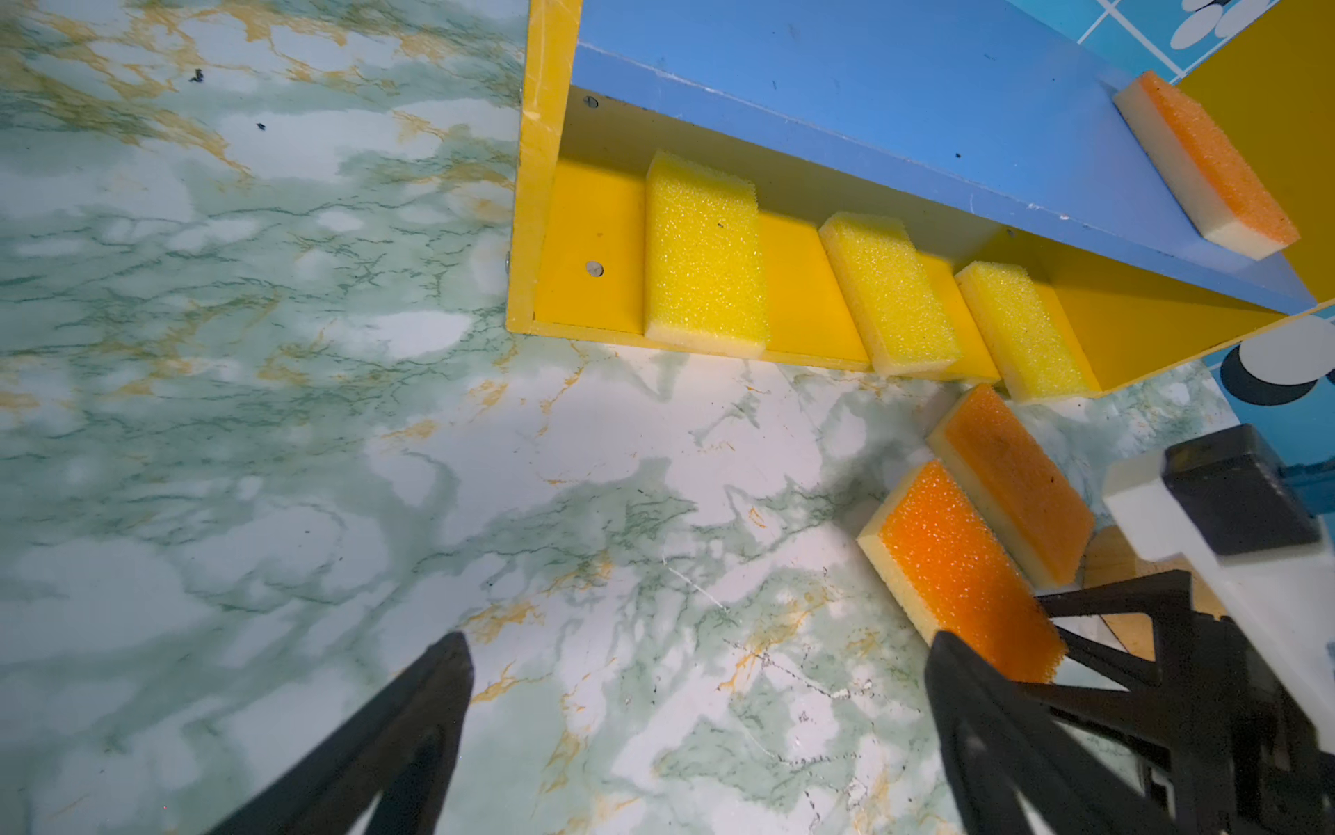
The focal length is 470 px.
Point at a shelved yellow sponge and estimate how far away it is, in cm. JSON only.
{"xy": [1026, 343], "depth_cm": 37.0}
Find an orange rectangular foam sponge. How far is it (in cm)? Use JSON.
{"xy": [1026, 499], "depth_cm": 31.3}
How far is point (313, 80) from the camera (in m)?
0.250
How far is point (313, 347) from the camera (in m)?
0.201
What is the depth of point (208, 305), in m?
0.192
